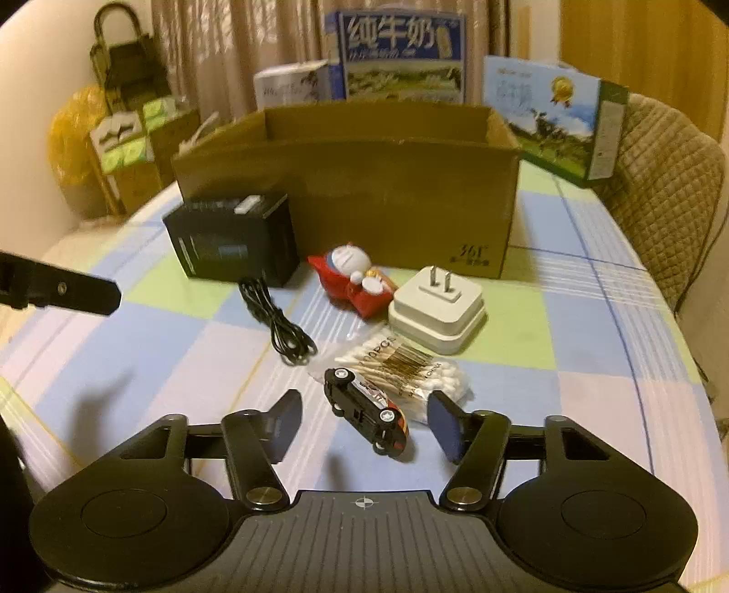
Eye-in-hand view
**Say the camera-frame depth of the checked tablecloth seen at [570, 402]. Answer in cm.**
20.3

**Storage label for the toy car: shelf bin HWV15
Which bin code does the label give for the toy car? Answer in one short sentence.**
The label gives bin code HWV15 for the toy car.

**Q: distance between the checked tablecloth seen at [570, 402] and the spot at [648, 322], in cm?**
15.0

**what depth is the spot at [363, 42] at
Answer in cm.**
39.7

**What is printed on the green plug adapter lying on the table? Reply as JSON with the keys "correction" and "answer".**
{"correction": "The plug adapter is white, not green.", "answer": "No printing is plain to see on it."}

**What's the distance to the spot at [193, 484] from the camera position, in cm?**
5.5

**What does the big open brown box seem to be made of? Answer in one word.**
Cardboard

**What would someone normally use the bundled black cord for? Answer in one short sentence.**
A cord like that is normally used to connect or charge an electronic device.

